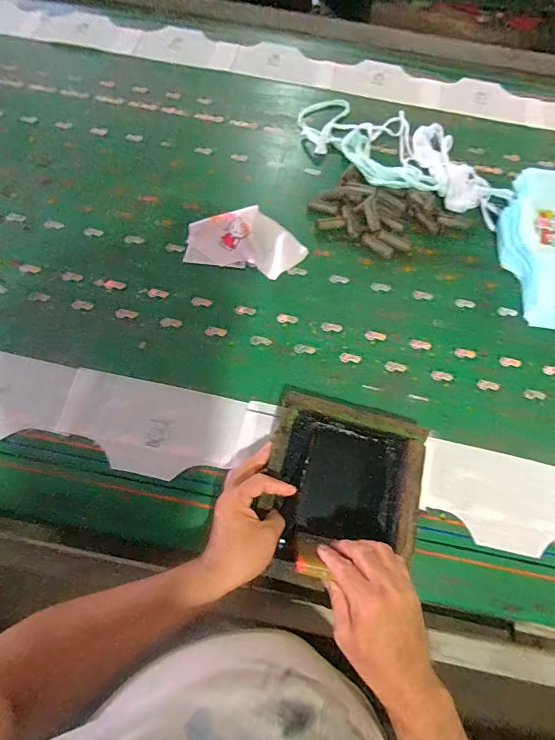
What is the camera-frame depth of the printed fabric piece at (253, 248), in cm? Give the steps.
Edges: (188, 227), (308, 252)
Physical size across the view ≈ 22.5 cm
Size in pixels = sqrt((308 - 188)^2 + (252 - 227)^2) = 123 px
Focal length ≈ 400 px
Distance from the camera = focal length * physical size / size in pixels = 400 * 22.5 / 123 = 73.2 cm
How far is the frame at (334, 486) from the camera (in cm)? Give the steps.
Edges: (316, 396), (318, 592)
Physical size across the view ≈ 27.0 cm
Size in pixels = sqrt((318 - 316)^2 + (592 - 396)^2) = 196 px
Distance from the camera = focal length * physical size / size in pixels = 400 * 27.0 / 196 = 55.1 cm
